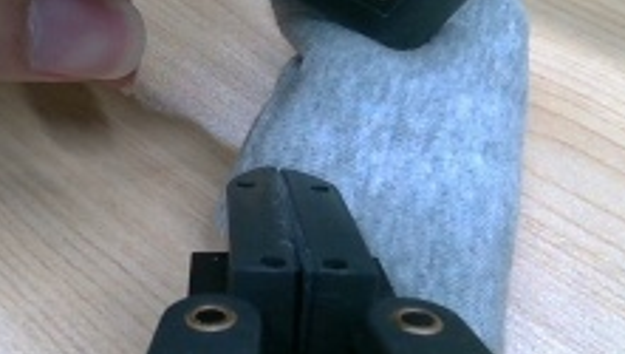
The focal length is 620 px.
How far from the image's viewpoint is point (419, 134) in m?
0.11

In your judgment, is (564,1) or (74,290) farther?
(564,1)

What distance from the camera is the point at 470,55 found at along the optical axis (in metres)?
0.12

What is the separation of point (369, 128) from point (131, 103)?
65mm

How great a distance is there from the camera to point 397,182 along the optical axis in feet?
0.32

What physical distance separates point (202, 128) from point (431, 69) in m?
0.05

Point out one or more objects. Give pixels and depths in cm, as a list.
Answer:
- cloth (434,160): 10.7 cm

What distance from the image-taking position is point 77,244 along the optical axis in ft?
0.40

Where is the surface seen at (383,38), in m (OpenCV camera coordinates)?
(0.013, -0.026, 0.117)

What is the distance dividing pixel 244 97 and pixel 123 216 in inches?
1.64

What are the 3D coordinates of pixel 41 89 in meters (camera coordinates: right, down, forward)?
(-0.067, -0.022, 0.144)

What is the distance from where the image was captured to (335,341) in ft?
0.24

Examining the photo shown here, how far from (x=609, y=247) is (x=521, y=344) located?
29 mm

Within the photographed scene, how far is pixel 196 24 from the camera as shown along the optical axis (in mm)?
160

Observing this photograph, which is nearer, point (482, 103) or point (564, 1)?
point (482, 103)

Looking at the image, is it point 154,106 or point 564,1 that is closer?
point 154,106

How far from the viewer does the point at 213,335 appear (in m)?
0.06

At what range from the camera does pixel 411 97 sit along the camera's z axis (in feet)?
0.37
